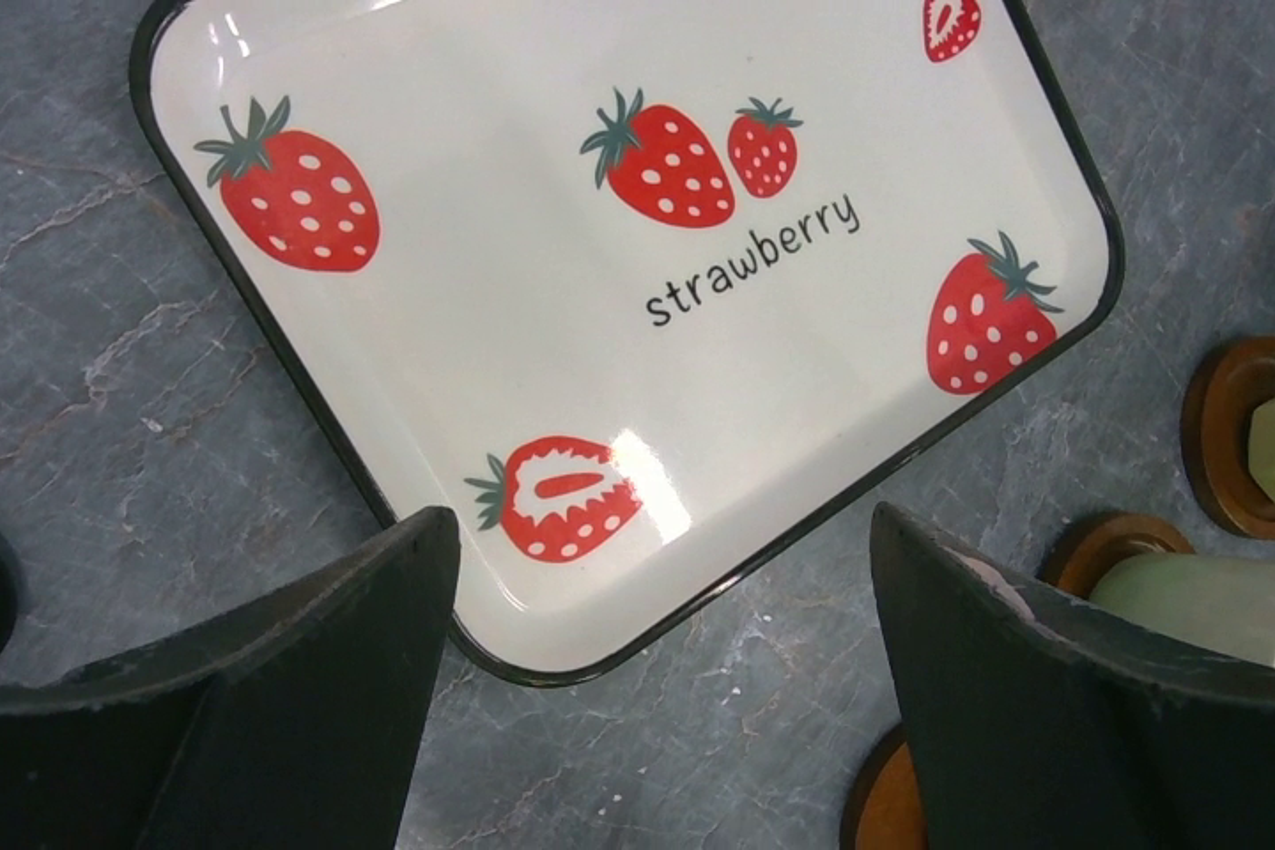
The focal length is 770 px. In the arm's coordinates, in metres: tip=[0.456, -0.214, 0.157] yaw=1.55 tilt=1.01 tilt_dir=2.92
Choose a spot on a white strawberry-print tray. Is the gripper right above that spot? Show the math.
White strawberry-print tray: at (656, 248)
Where the gripper would land: (550, 511)
Gap right in the image ≈ 0.040 m
Gap up in the image ≈ 0.102 m
Image right, in the arm's axes = (cos(yaw), sin(yaw)) = (cos(1.55), sin(1.55)) = (0.021, 1.000)
Image up, in the arm's axes = (-sin(yaw), cos(yaw)) = (-1.000, 0.021)
Move = gap right × image right + gap up × image up = 0.040 × (0.021, 1.000) + 0.102 × (-1.000, 0.021) = (-0.101, 0.042) m
Target = tip + move = (0.456, -0.214) + (-0.101, 0.042) = (0.355, -0.172) m
Distance to move = √((-0.101)² + 0.042²) = 0.109 m
Lined up (within 0.02 m)? 0.109 ≥ 0.02, so no
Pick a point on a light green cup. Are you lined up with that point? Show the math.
Light green cup: at (1261, 606)
Where the gripper would land: (550, 511)
Gap right in the image ≈ 0.256 m
Gap up in the image ≈ -0.038 m
Image right, in the arm's axes = (cos(yaw), sin(yaw)) = (cos(1.55), sin(1.55)) = (0.021, 1.000)
Image up, in the arm's axes = (-sin(yaw), cos(yaw)) = (-1.000, 0.021)
Move = gap right × image right + gap up × image up = 0.256 × (0.021, 1.000) + (-0.038) × (-1.000, 0.021) = (0.043, 0.255) m
Target = tip + move = (0.456, -0.214) + (0.043, 0.255) = (0.499, 0.041) m
Distance to move = √(0.043² + 0.255²) = 0.259 m
Lined up (within 0.02 m)? 0.259 ≥ 0.02, so no
